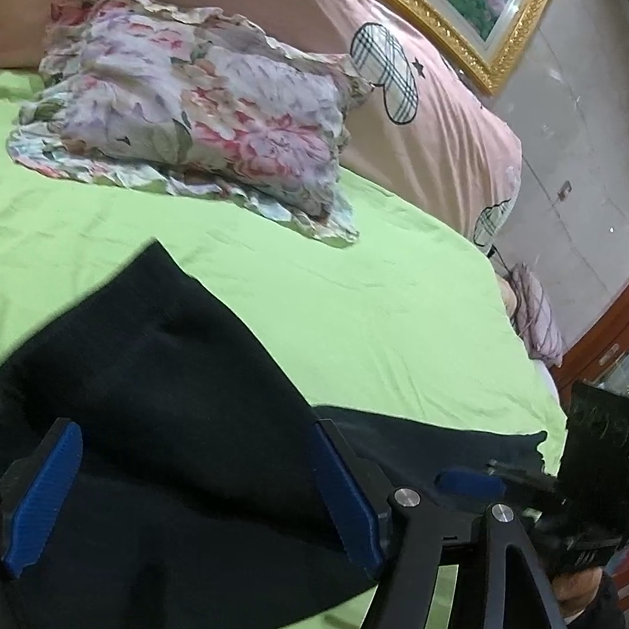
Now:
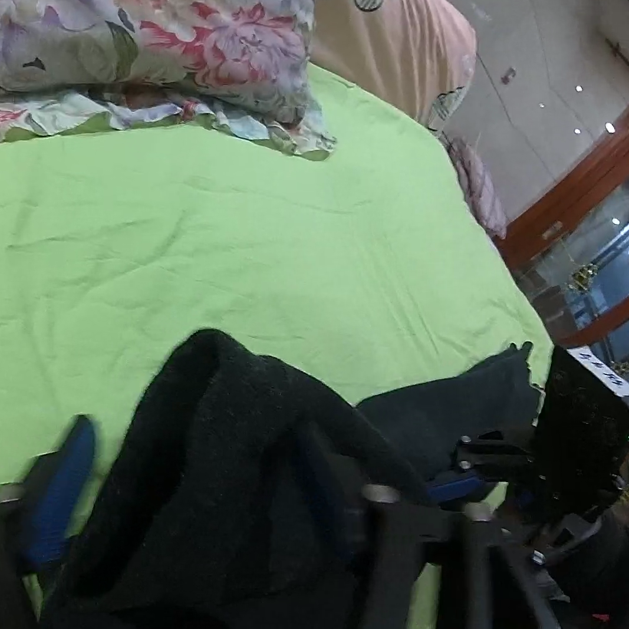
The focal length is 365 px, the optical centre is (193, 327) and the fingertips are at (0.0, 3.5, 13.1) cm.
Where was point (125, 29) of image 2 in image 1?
[185, 126]
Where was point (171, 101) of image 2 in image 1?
[216, 183]
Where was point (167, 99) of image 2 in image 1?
[213, 182]
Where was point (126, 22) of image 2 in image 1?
[186, 121]
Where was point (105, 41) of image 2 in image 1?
[171, 132]
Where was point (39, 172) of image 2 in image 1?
[110, 203]
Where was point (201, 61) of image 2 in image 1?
[237, 154]
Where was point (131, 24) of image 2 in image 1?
[189, 123]
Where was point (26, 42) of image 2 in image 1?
[120, 124]
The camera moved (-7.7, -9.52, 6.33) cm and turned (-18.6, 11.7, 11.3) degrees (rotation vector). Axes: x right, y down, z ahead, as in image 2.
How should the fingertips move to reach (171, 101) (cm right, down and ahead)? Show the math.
In image 1: (216, 183)
Lens distortion: noticeable, but triangulation still works here
Corrected for the turn = (216, 183) rotated by (18.6, -11.7, -11.3) degrees = (88, 21)
Disparity in x = 88 − 171 = -83 px
Pixels from centre = 88 − 193 = -105 px
Depth = (focal length × move right − pixels from centre × move ahead) ÷ disparity = (365 × (-7.7) − (-105) × 6.33) ÷ (-83) = (-2810.5 − (-664.65)) ÷ (-83) = -2145.85 ÷ (-83) = 25.9 cm
Right of the camera ≈ -1.8 cm
Down from the camera ≈ -18.6 cm
From the fingertips = (right, down, depth) − fingertips = (-1.8, -18.6, 25.9) − (0.0, 3.5, 13.1) = (-1.8, -22.1, 12.8) cm
Between the fingers? no
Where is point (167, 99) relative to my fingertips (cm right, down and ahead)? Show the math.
In image 1: (213, 182)
Lens distortion: noticeable, but triangulation still works here
Corrected for the turn = (213, 182) rotated by (18.6, -11.7, -11.3) degrees = (84, 20)
Disparity in x = 84 − 167 = -83 px
Pixels from centre = 84 − 193 = -109 px
Depth = (focal length × move right − pixels from centre × move ahead) ÷ disparity = (365 × (-7.7) − (-109) × 6.33) ÷ (-83) = (-2810.5 − (-689.97)) ÷ (-83) = -2120.53 ÷ (-83) = 25.5 cm
Right of the camera ≈ -2.1 cm
Down from the camera ≈ -18.5 cm
From the fingertips = (right, down, depth) − fingertips = (-2.1, -18.5, 25.5) − (0.0, 3.5, 13.1) = (-2.1, -22.0, 12.4) cm
Between the fingers? no
